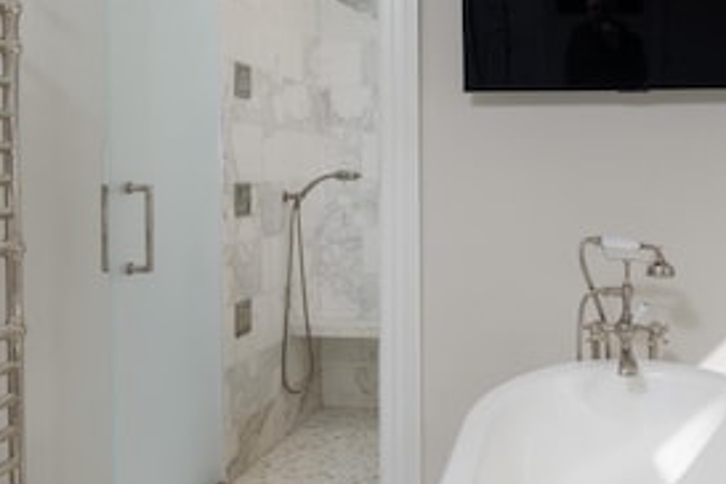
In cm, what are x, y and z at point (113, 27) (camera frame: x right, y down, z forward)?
(-64, -57, 200)

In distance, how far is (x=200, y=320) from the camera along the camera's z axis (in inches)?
98.2

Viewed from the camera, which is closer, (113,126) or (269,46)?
(113,126)

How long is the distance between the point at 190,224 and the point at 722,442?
5.28ft

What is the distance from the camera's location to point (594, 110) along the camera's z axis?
202 centimetres

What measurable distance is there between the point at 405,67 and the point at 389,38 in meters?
0.10

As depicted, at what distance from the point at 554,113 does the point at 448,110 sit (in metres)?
0.31

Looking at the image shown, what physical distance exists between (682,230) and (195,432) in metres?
1.59

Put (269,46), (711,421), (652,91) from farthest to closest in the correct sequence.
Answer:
1. (269,46)
2. (652,91)
3. (711,421)

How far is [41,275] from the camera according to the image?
1.93 m

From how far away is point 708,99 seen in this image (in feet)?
6.35

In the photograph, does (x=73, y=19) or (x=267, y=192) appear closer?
(x=73, y=19)

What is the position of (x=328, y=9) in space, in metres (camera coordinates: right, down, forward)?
(-0.15, -1.10, 3.45)

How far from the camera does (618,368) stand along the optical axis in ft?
5.86

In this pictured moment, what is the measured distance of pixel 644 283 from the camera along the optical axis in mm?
2024

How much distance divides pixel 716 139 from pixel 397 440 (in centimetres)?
125

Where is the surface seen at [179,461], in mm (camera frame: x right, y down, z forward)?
(-526, 639, 2372)

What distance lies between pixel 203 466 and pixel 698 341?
1557 mm

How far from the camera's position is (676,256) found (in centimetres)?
200

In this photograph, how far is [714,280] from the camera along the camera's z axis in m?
1.97

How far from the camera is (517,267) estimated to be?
212 centimetres

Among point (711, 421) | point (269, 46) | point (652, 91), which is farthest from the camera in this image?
point (269, 46)
